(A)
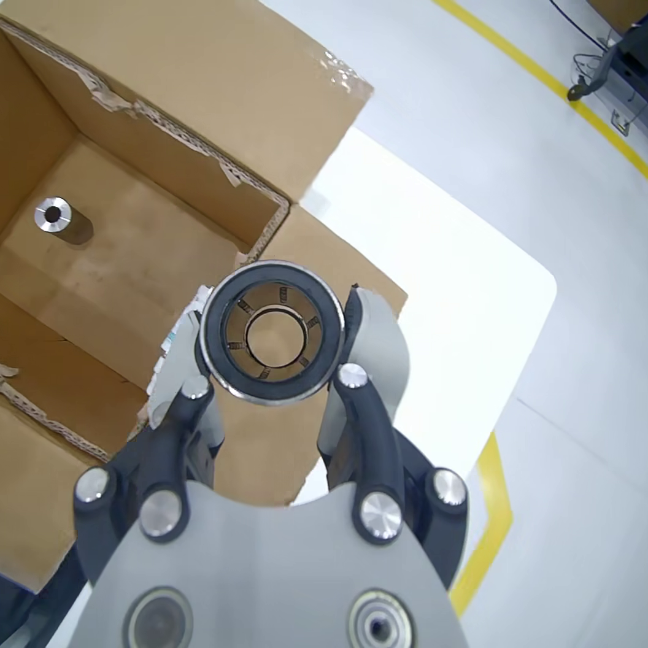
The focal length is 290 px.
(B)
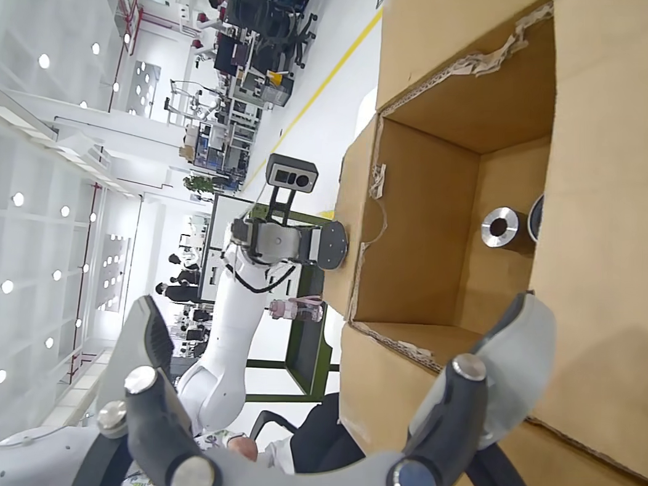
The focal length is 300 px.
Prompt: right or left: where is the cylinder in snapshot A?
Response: left

